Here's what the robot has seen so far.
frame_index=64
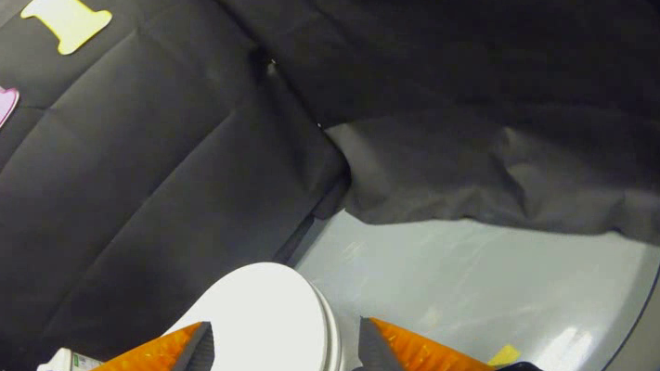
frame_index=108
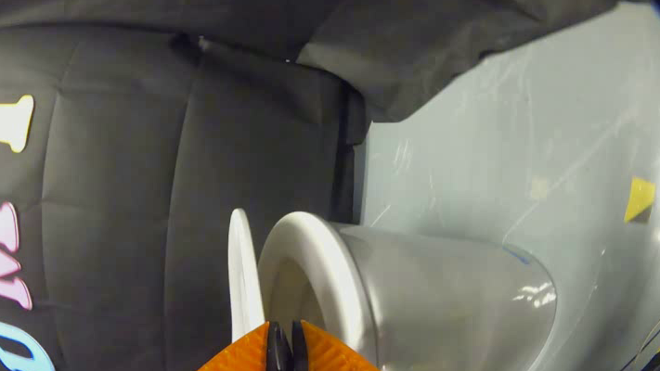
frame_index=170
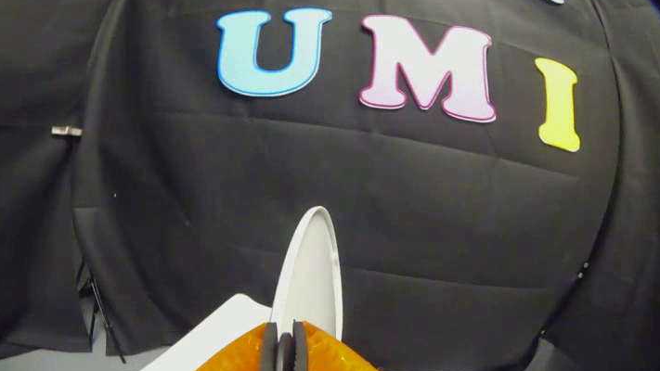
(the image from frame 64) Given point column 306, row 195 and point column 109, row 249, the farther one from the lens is point column 306, row 195.
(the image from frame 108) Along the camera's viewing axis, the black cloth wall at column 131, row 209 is 578 millimetres out.
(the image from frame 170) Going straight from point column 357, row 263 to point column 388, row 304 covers 153 millimetres.
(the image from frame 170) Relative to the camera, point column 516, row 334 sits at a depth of 704 millimetres.
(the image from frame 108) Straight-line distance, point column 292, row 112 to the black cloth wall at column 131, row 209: 481 millimetres.
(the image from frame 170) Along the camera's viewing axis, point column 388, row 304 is 704 millimetres out.
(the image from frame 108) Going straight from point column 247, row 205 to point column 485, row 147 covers 537 millimetres.
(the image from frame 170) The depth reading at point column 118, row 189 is 777 millimetres.
